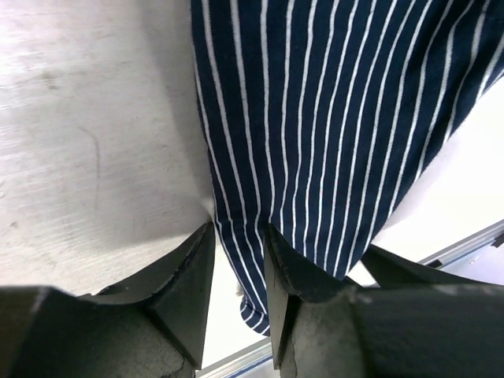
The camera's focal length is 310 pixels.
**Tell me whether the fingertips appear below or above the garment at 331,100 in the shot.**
below

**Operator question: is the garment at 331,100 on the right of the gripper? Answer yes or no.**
yes

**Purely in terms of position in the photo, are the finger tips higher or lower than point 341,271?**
higher

